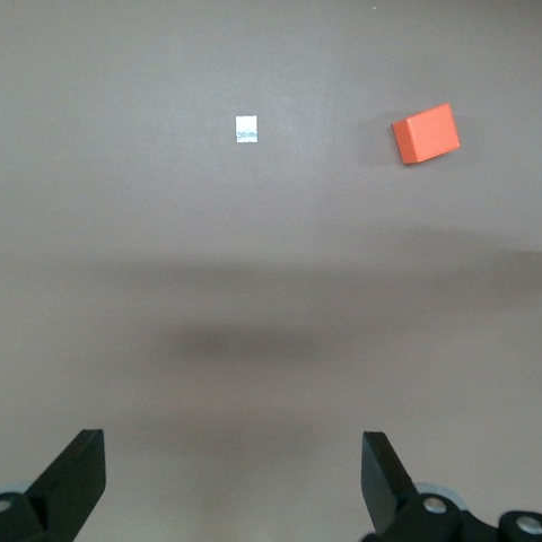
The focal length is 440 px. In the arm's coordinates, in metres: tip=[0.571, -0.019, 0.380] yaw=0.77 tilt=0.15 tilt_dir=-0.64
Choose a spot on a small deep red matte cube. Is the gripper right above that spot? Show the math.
Small deep red matte cube: at (425, 134)
Going straight down, the gripper lands at: (246, 254)
Gap right in the image ≈ 0.197 m
Gap up in the image ≈ 0.136 m
Image right, in the arm's axes = (cos(yaw), sin(yaw)) = (cos(0.77), sin(0.77)) = (0.718, 0.696)
Image up, in the arm's axes = (-sin(yaw), cos(yaw)) = (-0.696, 0.718)
Move = gap right × image right + gap up × image up = 0.197 × (0.718, 0.696) + 0.136 × (-0.696, 0.718) = (0.047, 0.235) m
Target = tip + move = (0.571, -0.019) + (0.047, 0.235) = (0.618, 0.216) m
Length of the move = √(0.047² + 0.235²) = 0.240 m
Lined up (within 0.02 m)? 0.240 ≥ 0.02, so no
